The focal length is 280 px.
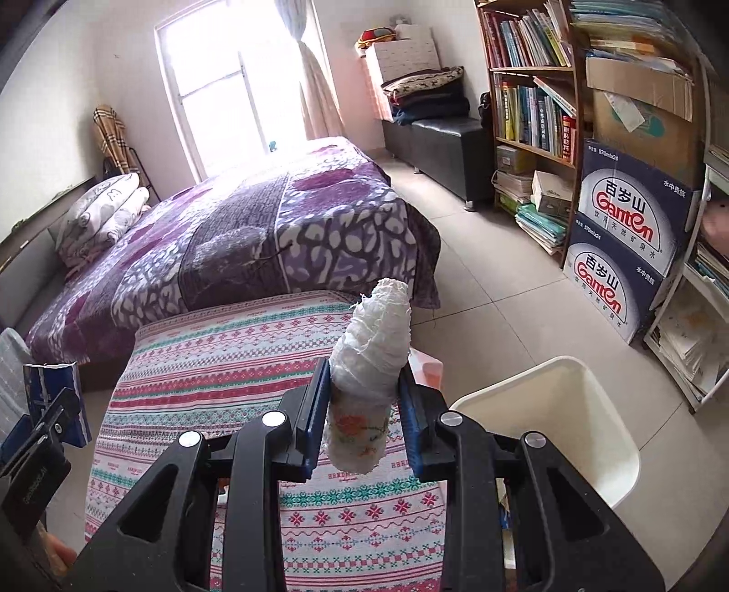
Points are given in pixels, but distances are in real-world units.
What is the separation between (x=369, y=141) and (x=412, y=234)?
2093 millimetres

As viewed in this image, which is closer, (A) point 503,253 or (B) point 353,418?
(B) point 353,418

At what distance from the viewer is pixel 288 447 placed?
0.224 ft

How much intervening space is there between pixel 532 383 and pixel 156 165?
3051mm

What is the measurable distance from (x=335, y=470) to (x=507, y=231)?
1095 millimetres

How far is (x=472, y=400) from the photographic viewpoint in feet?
0.994

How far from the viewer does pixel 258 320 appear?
0.481 meters

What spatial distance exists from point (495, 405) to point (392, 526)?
0.196 meters

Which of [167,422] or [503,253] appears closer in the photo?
[167,422]

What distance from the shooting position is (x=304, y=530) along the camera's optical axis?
0.214 meters

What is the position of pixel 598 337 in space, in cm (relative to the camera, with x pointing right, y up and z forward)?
(65.2, -11.0, 57.9)

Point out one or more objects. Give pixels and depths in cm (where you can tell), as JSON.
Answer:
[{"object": "white bin", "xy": [591, 409], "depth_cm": 26.6}, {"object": "bookshelf", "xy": [533, 104], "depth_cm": 68.5}, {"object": "black bench", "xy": [437, 137], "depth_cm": 118.1}, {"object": "crumpled white wrapper", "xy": [371, 355], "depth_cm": 10.3}, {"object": "biscuit box", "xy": [64, 379]}]

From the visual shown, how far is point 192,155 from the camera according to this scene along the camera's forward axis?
79.69 inches

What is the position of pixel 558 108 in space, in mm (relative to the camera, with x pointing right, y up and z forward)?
(601, 587, 560)

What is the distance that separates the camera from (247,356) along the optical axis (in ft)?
1.348

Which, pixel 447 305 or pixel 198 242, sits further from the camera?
pixel 447 305

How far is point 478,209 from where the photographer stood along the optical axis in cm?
121.3

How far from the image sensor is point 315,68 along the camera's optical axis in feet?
5.610
